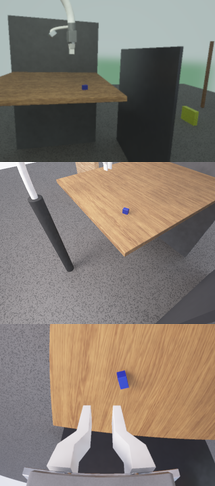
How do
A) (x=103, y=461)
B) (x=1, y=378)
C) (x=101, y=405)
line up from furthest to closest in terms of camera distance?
(x=1, y=378)
(x=103, y=461)
(x=101, y=405)

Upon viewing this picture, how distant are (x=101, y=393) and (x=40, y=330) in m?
1.031

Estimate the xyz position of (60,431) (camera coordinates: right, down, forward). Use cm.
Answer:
(-62.5, 35.3, 188.5)

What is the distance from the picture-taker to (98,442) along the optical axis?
31.38 inches

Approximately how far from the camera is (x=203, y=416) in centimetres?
45.0

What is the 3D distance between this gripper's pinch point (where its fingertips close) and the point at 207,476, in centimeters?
100.3

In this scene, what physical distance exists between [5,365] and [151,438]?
148.2 centimetres

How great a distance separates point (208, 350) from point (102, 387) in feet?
0.971

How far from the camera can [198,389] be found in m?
0.374

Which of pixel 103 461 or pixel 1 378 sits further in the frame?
pixel 1 378

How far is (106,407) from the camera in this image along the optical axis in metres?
0.414

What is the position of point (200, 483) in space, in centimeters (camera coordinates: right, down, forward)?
(57.9, 47.1, 68.8)

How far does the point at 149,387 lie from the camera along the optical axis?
37.1 centimetres

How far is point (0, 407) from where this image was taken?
1.578 metres

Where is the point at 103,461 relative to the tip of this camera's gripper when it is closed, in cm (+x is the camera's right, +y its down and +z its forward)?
(-1.2, 27.9, 59.3)

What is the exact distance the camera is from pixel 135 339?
0.288 m

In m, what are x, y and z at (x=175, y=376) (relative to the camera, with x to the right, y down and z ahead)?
(0.176, -0.073, 0.348)

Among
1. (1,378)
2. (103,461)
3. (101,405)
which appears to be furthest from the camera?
(1,378)

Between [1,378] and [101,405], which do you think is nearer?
[101,405]

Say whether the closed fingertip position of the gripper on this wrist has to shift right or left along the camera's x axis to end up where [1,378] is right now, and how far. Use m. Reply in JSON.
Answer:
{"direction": "left", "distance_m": 1.157}

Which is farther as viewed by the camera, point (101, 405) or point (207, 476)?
point (207, 476)

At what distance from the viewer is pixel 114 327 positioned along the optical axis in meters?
0.271

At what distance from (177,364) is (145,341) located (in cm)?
10.6

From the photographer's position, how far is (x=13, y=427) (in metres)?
1.851

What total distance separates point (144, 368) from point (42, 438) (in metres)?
2.053

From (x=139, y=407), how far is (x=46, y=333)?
3.479 ft
